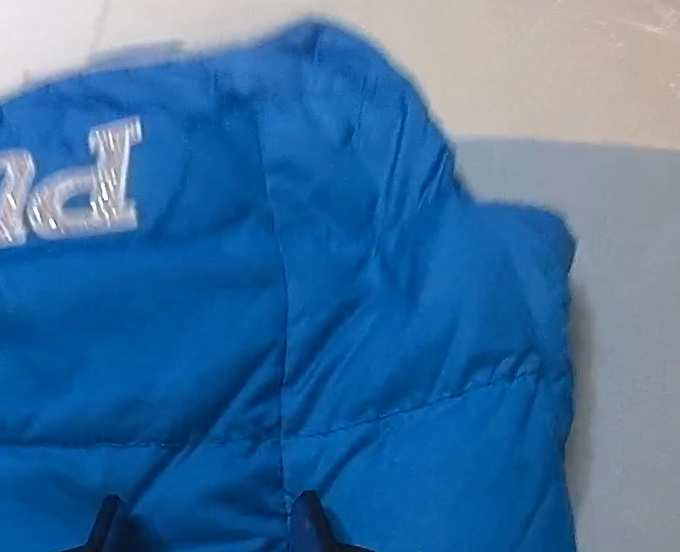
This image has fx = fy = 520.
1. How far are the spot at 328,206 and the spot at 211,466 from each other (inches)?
3.7 in
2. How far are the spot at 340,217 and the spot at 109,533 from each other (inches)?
4.7 in
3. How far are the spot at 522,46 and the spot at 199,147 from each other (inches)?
9.2 in
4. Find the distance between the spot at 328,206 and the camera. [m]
0.174 m
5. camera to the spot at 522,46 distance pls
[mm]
300 mm
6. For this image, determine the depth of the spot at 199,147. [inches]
7.0 in
